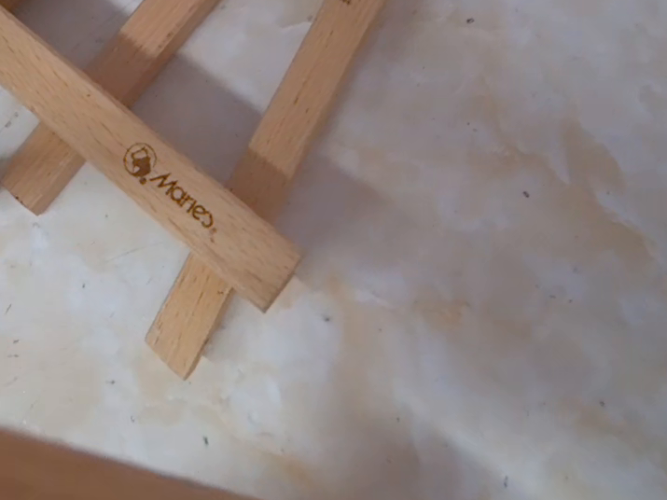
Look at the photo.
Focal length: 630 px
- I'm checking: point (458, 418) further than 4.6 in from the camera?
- Yes
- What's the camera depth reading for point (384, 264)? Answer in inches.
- ~9.5 in
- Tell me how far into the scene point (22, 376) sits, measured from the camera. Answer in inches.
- ~8.5 in
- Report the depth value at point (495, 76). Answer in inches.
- ~10.2 in
